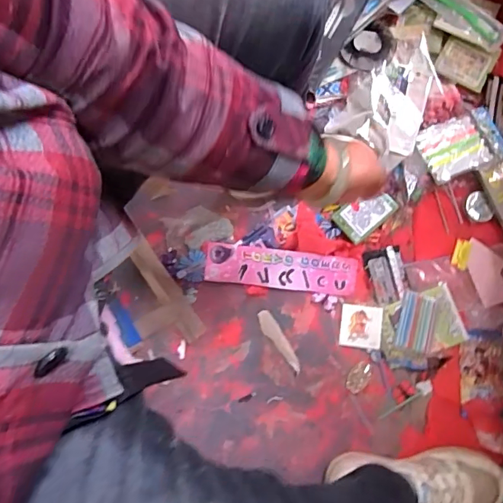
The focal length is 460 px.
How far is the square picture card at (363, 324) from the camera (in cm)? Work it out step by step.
Endpoints: (360, 304), (360, 349)
True size ≈ 6.9 cm
Size in the image = 349 − 304 = 45 px
Depth = focal length × true size / size in the image = 460 × 6.9 / 45 = 70.5 cm
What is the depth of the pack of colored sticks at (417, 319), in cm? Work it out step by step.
Endpoints: (419, 292), (410, 353)
True size ≈ 9.4 cm
Size in the image = √((419 − 410)² + (353 − 292)²) = 62 px
Depth = focal length × true size / size in the image = 460 × 9.4 / 62 = 69.7 cm
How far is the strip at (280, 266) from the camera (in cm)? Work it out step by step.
Endpoints: (205, 260), (357, 279)
True size ≈ 23.8 cm
Size in the image = √((357 − 205)² + (279 − 260)²) = 153 px
Depth = focal length × true size / size in the image = 460 × 23.8 / 153 = 71.6 cm
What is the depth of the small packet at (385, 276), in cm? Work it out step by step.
Endpoints: (377, 250), (394, 303)
True size ≈ 8.6 cm
Size in the image = √((394 − 377)² + (303 − 250)²) = 56 px
Depth = focal length × true size / size in the image = 460 × 8.6 / 56 = 70.6 cm
